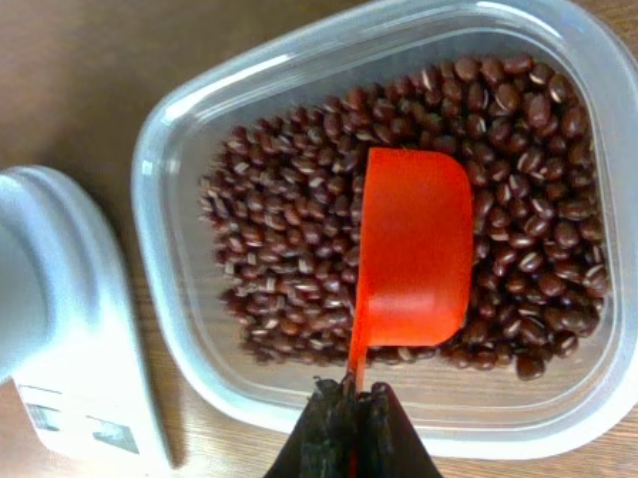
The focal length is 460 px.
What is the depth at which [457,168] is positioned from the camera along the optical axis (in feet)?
0.39

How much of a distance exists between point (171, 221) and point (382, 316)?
0.326 ft

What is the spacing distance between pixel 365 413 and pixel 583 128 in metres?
0.09

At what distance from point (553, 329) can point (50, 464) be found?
48.2cm

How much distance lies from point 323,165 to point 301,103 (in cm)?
2.2

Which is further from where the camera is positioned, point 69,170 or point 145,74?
point 69,170

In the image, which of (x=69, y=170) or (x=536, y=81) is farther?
(x=69, y=170)

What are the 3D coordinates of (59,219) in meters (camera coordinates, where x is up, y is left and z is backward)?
(0.012, 0.156, -0.293)

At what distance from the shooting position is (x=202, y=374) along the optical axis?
0.563 feet

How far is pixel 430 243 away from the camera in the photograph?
111 mm

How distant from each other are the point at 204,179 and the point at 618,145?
0.14 meters

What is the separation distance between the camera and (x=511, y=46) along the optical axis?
10.7 centimetres

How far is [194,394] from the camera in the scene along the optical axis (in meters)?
0.30

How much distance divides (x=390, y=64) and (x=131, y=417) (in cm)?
28.3

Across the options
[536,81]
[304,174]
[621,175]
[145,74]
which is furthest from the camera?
[145,74]

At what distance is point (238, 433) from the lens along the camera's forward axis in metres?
0.28

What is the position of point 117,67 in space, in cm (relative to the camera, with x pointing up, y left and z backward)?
(10.4, 12.1, -28.9)

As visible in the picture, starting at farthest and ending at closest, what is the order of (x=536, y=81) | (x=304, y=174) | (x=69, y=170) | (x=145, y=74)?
(x=69, y=170), (x=145, y=74), (x=304, y=174), (x=536, y=81)

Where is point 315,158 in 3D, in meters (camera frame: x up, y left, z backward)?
(0.027, 0.001, -0.159)

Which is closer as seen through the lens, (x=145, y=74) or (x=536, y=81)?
(x=536, y=81)

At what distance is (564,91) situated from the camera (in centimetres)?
10.8

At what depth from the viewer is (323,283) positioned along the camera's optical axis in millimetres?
160

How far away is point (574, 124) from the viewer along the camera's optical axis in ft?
0.36
